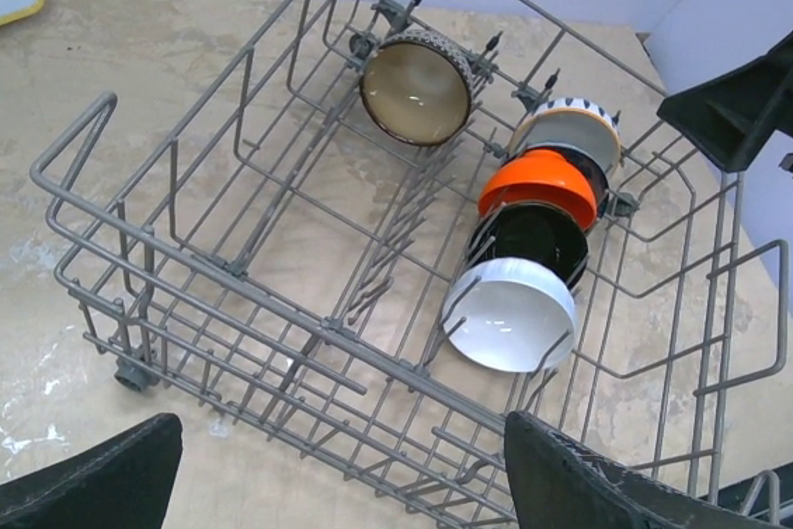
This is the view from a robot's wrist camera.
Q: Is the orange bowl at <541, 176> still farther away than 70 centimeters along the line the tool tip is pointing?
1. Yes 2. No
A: 2
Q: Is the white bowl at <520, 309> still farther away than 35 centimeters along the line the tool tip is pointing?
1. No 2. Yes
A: 1
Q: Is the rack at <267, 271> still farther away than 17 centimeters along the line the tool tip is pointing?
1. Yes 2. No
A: 1
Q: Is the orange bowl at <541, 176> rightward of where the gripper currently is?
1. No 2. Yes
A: 2
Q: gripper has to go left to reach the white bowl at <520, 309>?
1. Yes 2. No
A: 2
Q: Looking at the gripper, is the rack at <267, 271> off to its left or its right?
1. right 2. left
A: 2
